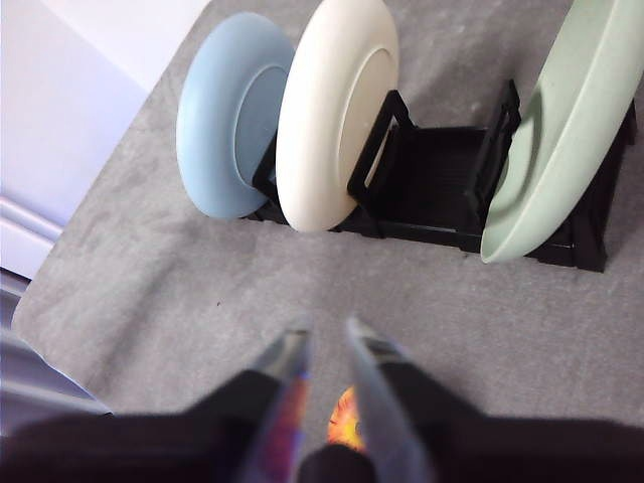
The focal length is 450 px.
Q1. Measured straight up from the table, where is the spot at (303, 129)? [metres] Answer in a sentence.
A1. The spot at (303, 129) is 0.159 meters above the table.

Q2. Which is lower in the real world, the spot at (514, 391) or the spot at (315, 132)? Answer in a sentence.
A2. Of the spot at (514, 391) and the spot at (315, 132), the spot at (514, 391) is lower.

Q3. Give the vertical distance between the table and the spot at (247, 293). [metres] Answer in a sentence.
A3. Relative to the table, the height of the spot at (247, 293) is 0.000 meters.

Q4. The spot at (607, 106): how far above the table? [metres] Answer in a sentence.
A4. Relative to the table, the height of the spot at (607, 106) is 0.152 meters.

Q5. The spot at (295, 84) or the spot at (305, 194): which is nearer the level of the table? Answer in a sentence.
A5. The one that's lower is the spot at (305, 194).

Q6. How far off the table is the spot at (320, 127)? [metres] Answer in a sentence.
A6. Relative to the table, the height of the spot at (320, 127) is 0.150 meters.

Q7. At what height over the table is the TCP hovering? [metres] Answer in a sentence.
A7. To bring its tips level with the table, the hand must descend 0.219 meters.

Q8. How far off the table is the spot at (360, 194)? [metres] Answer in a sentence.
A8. Relative to the table, the height of the spot at (360, 194) is 0.056 meters.

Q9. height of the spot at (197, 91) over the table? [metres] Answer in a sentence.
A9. Measured up from the table, the spot at (197, 91) is at 0.172 meters.

